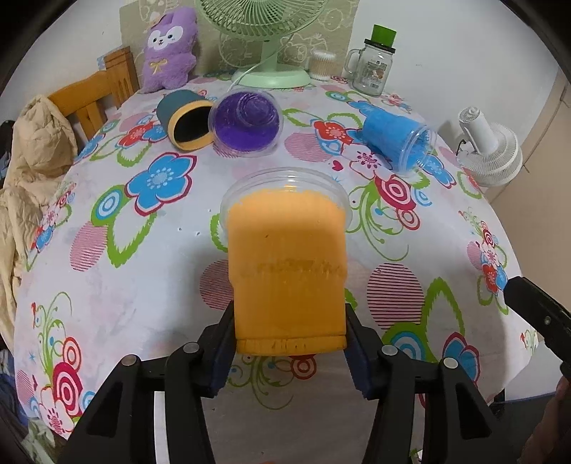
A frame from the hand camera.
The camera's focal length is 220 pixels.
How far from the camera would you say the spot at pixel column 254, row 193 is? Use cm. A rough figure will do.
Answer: About 10 cm.
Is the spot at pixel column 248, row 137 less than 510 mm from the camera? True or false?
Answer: True.
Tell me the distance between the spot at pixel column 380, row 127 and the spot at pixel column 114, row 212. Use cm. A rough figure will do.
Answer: About 32 cm.
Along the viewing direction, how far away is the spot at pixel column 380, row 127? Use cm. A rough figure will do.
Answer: About 22 cm.
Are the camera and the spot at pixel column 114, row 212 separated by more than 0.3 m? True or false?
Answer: False.
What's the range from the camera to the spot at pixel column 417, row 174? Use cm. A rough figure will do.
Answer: About 25 cm.
